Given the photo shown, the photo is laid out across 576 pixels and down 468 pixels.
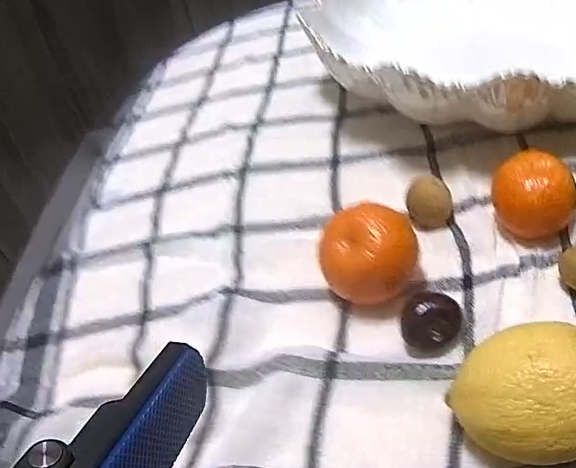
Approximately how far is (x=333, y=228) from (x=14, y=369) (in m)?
0.214

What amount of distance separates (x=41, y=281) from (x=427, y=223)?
0.254 metres

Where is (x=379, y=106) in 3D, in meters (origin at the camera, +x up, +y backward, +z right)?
(0.092, -0.358, 0.064)

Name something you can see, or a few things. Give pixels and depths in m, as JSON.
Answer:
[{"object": "cloth", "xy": [272, 235], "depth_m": 0.295}, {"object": "yellow lemon", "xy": [536, 393], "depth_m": 0.144}, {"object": "empty white scalloped bowl", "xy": [497, 34], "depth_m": 0.377}]

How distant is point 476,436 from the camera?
6.36 inches

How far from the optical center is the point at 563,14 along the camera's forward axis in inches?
14.53

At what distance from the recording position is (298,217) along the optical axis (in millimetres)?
300

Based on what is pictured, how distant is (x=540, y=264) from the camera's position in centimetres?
23.3

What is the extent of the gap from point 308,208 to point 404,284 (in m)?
0.090

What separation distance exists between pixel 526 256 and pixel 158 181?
25.0cm

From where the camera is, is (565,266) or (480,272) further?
(480,272)

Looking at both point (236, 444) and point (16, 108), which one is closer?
point (236, 444)

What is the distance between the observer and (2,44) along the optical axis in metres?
0.933

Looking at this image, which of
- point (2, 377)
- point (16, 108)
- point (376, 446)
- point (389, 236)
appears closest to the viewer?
point (376, 446)

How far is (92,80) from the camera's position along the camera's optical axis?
114.8 centimetres

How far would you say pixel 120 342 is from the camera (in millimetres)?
270

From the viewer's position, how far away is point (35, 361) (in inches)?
10.87

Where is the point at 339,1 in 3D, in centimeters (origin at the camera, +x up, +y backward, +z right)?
(19.0, -38.9, 3.5)
